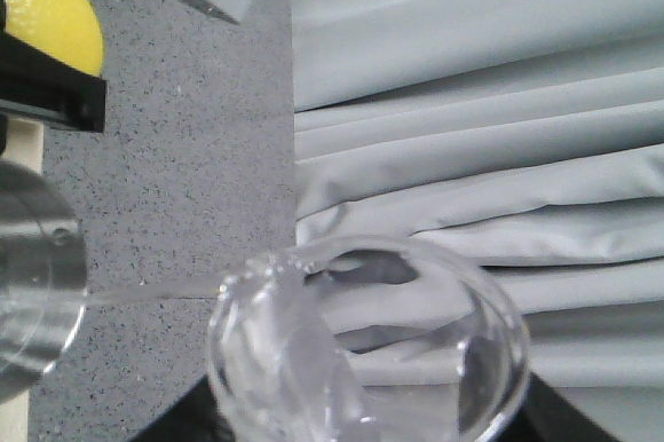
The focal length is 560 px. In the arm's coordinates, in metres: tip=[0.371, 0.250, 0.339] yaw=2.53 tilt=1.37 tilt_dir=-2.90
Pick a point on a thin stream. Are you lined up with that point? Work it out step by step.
Thin stream: pixel (159, 293)
Spot straight below the gripper: (373, 380)
Error right in the picture ~ 0.183 m (measured in the arm's xy plane; from this camera angle, the point appears left of the landing spot)
Error up in the picture ~ 0.110 m
Picture right, in the arm's axes = (cos(yaw), sin(yaw)) = (cos(2.53), sin(2.53)) = (-0.819, 0.574)
Picture up, in the arm's axes = (-sin(yaw), cos(yaw)) = (-0.574, -0.819)
Move = error right * picture right + error up * picture up = 0.183 * (-0.819, 0.574) + 0.110 * (-0.574, -0.819) = (-0.213, 0.015) m
Target = tip + move = (0.371, 0.250) + (-0.213, 0.015) = (0.158, 0.265) m
Distance to move = sqrt((-0.213)**2 + 0.015**2) = 0.214 m
Lined up (within 0.02 m)? 0.214 >= 0.02, so no
